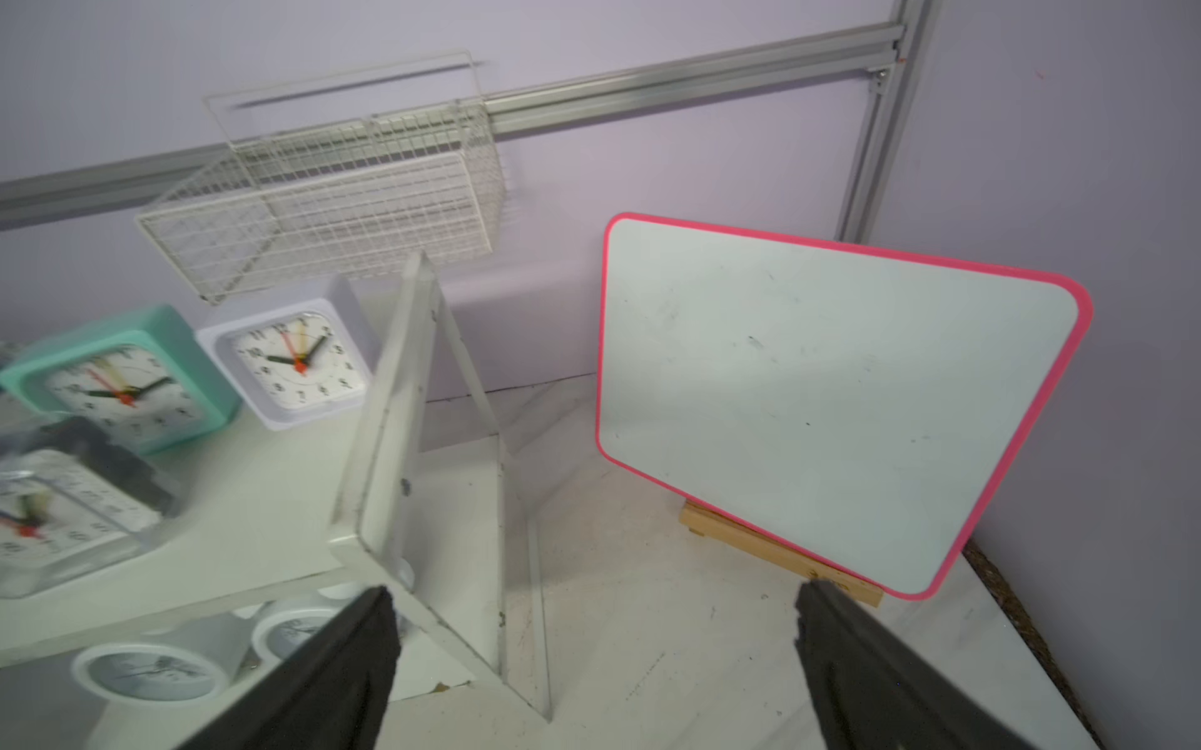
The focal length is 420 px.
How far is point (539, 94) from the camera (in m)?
0.430
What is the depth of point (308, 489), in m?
0.197
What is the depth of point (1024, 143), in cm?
36.4
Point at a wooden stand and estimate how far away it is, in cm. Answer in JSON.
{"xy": [702, 522], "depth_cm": 45.2}
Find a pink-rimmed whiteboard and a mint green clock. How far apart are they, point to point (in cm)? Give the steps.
Pink-rimmed whiteboard: at (827, 384), depth ≈ 35.2 cm
Mint green clock: at (131, 373), depth ≈ 20.6 cm
Difference across the image ≈ 42.3 cm
Depth difference = 35.2 − 20.6 = 14.6 cm
Total distance = √(difference across the image² + depth difference²) = √(42.3² + 14.6²) = 44.7 cm
